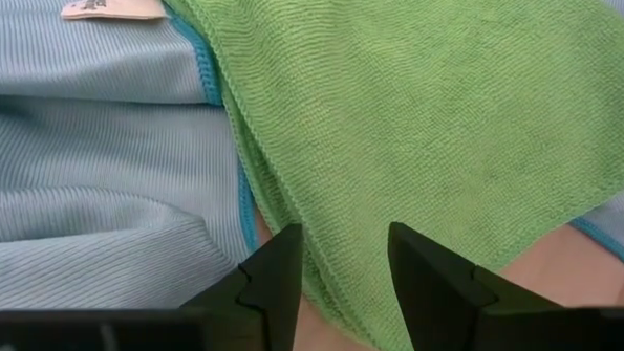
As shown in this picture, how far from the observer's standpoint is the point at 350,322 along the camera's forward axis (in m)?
0.13

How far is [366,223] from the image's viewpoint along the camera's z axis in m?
0.13

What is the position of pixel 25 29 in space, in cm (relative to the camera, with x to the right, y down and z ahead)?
(-9.8, -5.0, 11.7)

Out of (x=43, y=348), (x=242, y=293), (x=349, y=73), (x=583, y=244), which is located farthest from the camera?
(x=583, y=244)

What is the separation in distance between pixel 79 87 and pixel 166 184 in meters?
0.04

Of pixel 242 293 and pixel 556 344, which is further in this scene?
pixel 242 293

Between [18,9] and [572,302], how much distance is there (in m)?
0.28

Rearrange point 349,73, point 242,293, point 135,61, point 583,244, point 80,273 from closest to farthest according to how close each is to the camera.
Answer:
point 242,293
point 80,273
point 135,61
point 349,73
point 583,244

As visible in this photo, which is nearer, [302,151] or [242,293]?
[242,293]

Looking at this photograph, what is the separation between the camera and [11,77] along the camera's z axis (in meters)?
0.10

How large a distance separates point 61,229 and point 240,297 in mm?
75

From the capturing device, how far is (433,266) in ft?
0.24

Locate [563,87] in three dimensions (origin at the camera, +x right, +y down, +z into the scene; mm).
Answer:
(120, -42, 160)

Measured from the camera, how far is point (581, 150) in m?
0.16

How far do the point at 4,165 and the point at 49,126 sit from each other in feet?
0.06

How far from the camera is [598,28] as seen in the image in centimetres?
15.9

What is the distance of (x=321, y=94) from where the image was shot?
132 millimetres

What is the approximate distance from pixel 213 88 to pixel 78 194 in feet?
0.19

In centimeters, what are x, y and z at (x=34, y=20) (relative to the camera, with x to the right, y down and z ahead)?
(-9.8, -5.5, 12.1)

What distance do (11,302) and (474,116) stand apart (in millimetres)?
173

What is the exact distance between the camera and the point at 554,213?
0.15 m

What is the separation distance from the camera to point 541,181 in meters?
0.16

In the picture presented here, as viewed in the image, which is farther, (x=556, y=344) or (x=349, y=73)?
(x=349, y=73)
